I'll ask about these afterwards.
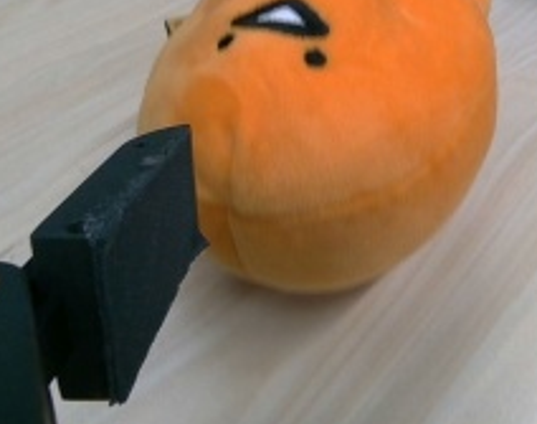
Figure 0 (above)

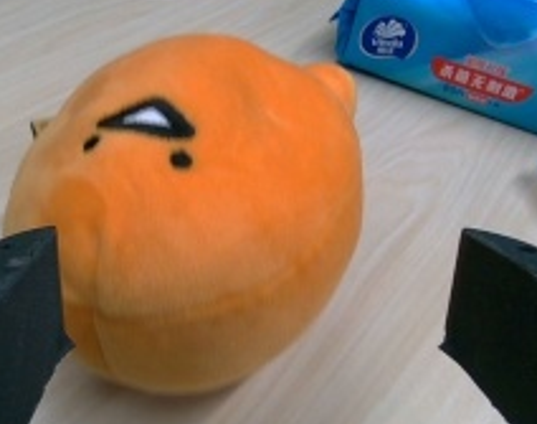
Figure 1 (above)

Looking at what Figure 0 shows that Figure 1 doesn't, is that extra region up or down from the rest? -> down
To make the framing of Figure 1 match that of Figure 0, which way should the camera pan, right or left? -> left
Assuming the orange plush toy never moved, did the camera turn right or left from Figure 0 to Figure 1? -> right
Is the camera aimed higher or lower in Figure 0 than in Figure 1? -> lower
